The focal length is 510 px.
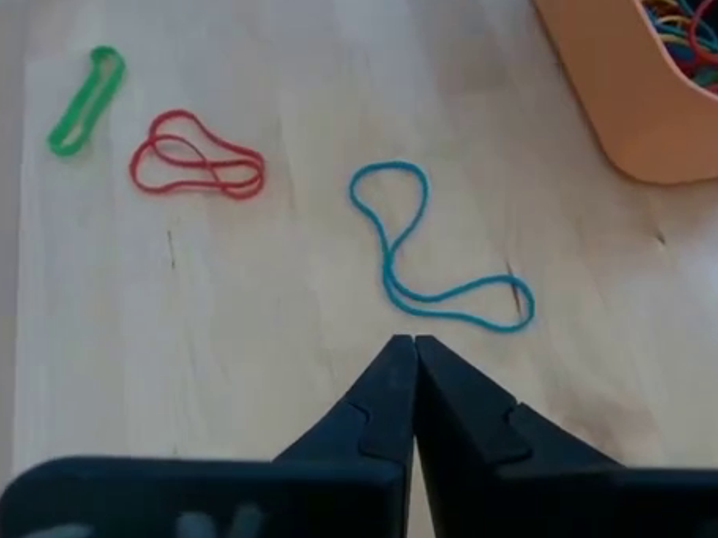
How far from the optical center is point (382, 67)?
0.309 metres

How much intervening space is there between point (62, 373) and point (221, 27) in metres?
0.222

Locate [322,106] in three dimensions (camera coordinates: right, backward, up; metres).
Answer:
(-0.021, -0.296, 0.093)

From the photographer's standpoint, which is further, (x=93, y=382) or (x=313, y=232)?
(x=313, y=232)

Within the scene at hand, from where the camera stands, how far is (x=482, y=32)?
32.4cm

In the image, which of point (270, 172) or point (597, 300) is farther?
point (270, 172)

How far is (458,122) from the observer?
0.294m

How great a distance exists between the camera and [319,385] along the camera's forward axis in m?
0.231

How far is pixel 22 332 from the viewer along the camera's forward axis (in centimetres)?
23.7

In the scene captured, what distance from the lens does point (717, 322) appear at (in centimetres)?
24.8

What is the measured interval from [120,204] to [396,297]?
0.151 metres

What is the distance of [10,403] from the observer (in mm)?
224

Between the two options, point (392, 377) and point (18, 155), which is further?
point (18, 155)

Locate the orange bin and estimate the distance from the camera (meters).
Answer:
[684,85], 0.208 meters

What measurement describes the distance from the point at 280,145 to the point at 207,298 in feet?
0.312

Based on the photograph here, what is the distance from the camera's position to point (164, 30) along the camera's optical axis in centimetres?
31.6

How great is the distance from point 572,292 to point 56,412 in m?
0.246

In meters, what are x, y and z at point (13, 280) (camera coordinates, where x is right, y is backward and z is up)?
(-0.168, -0.247, -0.005)
